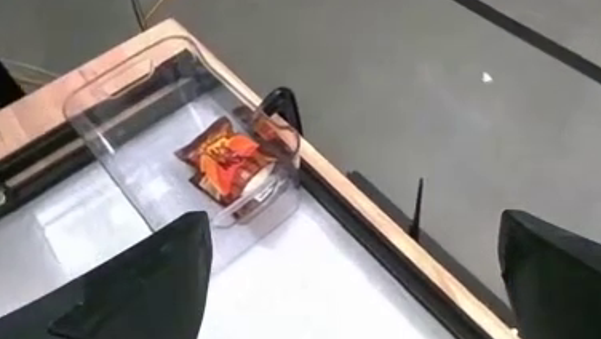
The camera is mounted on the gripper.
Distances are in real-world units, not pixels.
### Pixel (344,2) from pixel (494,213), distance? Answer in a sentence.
A string stretched from pixel (344,2) to pixel (494,213) would measure 1.12 meters.

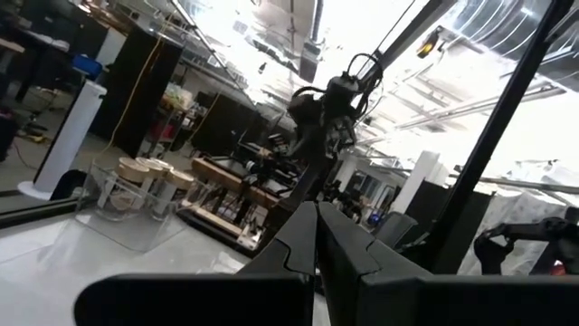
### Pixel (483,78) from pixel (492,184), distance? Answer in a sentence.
A string stretched from pixel (483,78) to pixel (492,184) would measure 1.92 meters.

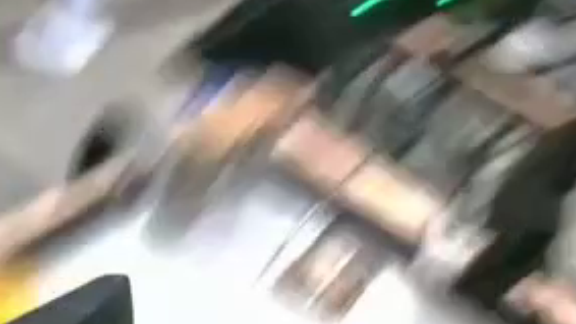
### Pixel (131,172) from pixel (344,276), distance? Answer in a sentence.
A string stretched from pixel (131,172) to pixel (344,276) would measure 0.24 meters.

